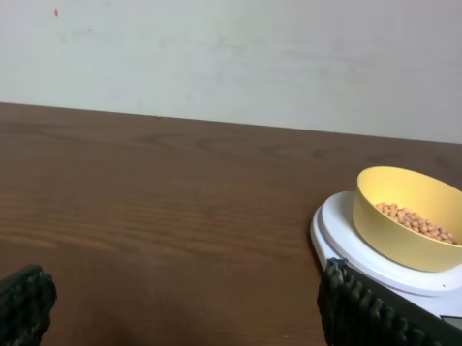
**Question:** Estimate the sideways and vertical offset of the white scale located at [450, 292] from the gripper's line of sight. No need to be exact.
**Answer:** Needs 9 in right and 6 in down to point at the white scale.

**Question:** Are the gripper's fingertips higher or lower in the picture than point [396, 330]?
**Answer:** In the picture, the gripper's fingertips appear higher than point [396, 330].

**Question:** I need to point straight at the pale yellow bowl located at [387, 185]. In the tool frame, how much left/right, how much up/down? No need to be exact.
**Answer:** The in-plane displacement from the gripper axis to the pale yellow bowl located at [387, 185] amounts to 9 in right and 4 in down.

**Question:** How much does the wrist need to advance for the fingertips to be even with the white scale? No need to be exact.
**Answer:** Estimated 5 in.

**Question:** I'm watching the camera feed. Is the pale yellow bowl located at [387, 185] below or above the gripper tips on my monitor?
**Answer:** The pale yellow bowl located at [387, 185] appears above the gripper tips in the 2D image.

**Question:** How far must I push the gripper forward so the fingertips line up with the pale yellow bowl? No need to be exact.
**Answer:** Looks like 9 in.

